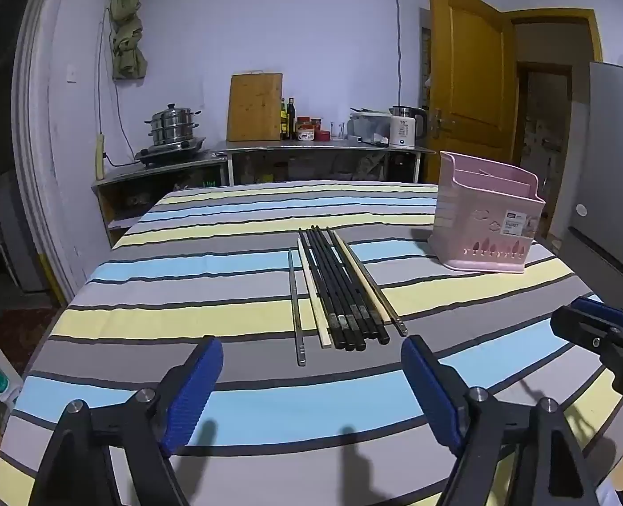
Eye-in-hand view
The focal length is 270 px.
> Distance of the point at [271, 173] from the lens, in cm? Leave out the unit.
157.8
> Estimate depth: the point at [250, 304]. [cm] Leave out the unit.
26.1
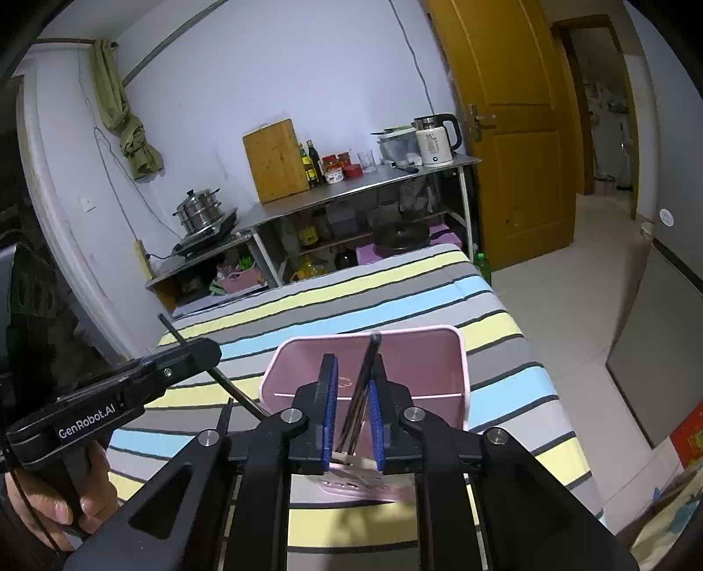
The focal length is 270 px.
> Distance of the point at [555, 172] from the lens, in cm? Leave out the unit.
114.9
> Estimate depth: the point at [335, 341]. [cm] Leave out the unit.
21.9
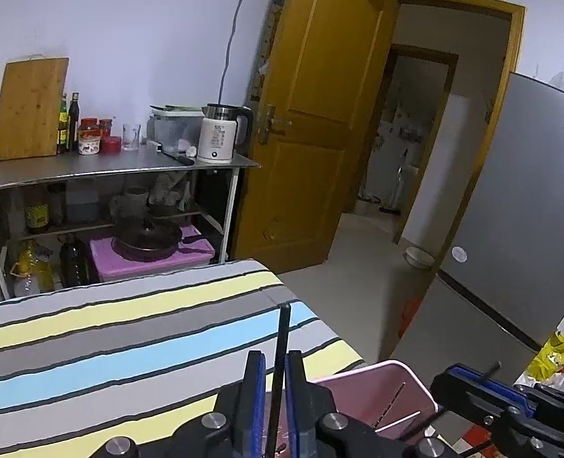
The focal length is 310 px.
> Distance of the point at [42, 250] from the lens, in cm? Leave out the unit.
114.2
> Estimate depth: the point at [139, 83]. [cm] Leave out the unit.
123.9
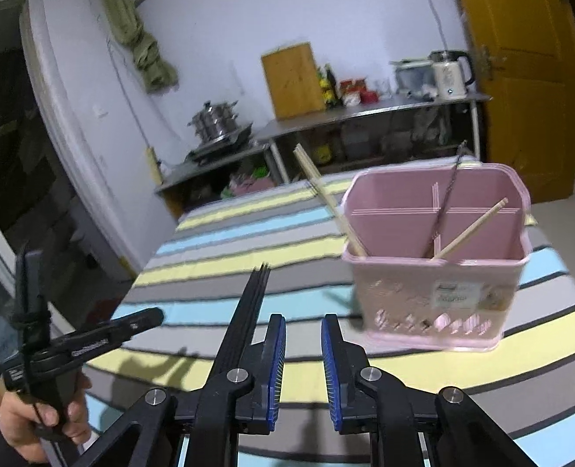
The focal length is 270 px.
> Distance of the point at [309, 225] from the lens, in cm? Leave out the unit.
46.3
> Estimate depth: the point at [218, 111]. [cm] Leave out the unit.
132.0
